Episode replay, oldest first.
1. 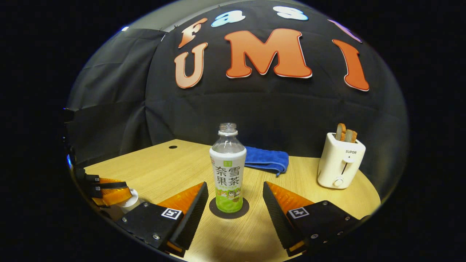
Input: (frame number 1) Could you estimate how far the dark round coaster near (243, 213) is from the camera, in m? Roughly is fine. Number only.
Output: 0.20
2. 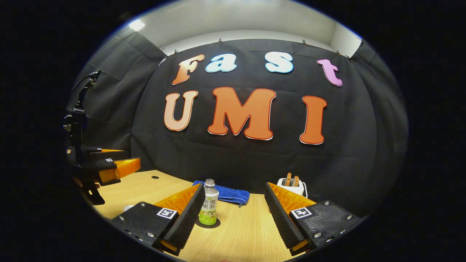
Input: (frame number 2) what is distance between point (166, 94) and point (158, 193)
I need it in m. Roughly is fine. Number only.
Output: 0.76
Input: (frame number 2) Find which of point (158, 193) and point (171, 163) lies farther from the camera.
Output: point (171, 163)
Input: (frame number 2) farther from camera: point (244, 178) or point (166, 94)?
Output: point (166, 94)
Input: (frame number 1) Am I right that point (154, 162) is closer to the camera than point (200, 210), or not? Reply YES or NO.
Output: NO.
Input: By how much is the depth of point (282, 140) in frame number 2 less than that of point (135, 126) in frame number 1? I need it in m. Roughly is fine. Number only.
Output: 0.12
